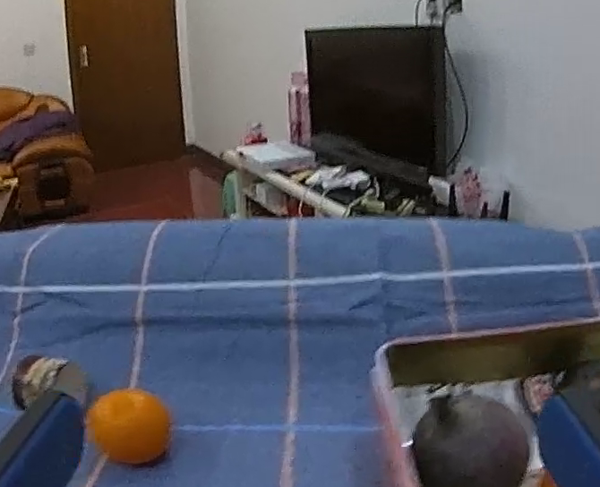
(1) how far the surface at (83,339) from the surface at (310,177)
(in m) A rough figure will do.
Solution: 1.7
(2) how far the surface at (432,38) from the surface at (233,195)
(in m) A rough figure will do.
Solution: 1.4
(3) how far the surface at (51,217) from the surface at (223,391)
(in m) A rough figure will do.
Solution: 3.2
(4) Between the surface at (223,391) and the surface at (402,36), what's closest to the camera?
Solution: surface at (223,391)
